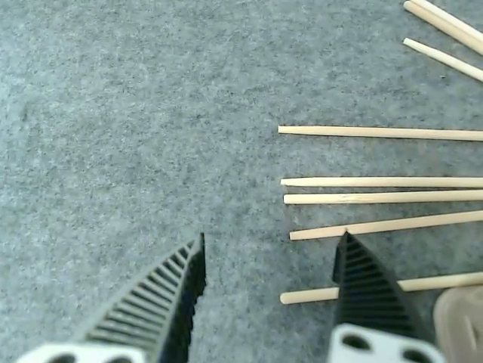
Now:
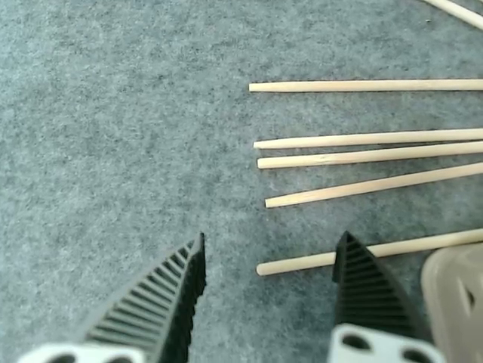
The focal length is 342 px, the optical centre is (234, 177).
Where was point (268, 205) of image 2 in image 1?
[292, 237]
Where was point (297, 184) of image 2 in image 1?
[320, 220]
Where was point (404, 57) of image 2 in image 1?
[421, 109]
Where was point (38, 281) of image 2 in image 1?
[79, 296]
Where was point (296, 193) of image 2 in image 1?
[319, 228]
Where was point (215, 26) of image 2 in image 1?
[249, 73]
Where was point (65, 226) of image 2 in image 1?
[106, 246]
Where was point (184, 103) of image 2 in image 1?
[218, 141]
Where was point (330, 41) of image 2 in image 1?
[352, 91]
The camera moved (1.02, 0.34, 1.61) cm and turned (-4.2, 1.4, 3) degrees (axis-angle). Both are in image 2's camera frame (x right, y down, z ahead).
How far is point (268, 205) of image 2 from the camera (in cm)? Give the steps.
Same point in image 1: (292, 237)
Lens distortion: small
Corrected for the turn = (292, 237) rotated by (4.2, -1.4, -3) degrees = (285, 208)
Disparity in x = 285 - 268 = 17 px
Pixels from centre = 285 - 234 = 51 px
Depth = (focal length × move right - pixels from centre × move ahead) / disparity = (342 × 1.02 - 51 × 1.61) / 17 = (348.84 - 82.11) / 17 = 266.73 / 17 = 15.7 cm
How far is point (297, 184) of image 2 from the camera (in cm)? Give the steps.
Same point in image 1: (320, 220)
Lens distortion: small
Corrected for the turn = (320, 220) rotated by (4.2, -1.4, -3) degrees = (312, 190)
Disparity in x = 312 - 297 = 15 px
Pixels from centre = 312 - 234 = 78 px
Depth = (focal length × move right - pixels from centre × move ahead) / disparity = (342 × 1.02 - 78 × 1.61) / 15 = (348.84 - 125.58) / 15 = 223.26 / 15 = 14.9 cm
